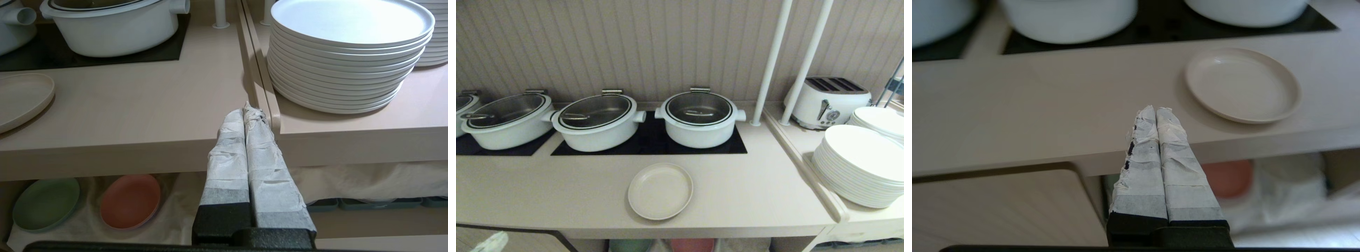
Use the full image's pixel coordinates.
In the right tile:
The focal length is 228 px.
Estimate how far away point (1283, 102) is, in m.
0.394
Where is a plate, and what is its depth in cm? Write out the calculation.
Pixel: (1243, 85)
Edges: (1184, 71), (1299, 100)
Apparent size = √((1299 - 1184)² + (100 - 71)²) = 119 px
Physical size ≈ 20.1 cm
Distance = focal length × physical size / apparent size = 228 × 20.1 / 119 = 38.5 cm
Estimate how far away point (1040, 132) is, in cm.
36.3
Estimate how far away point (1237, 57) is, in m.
0.468
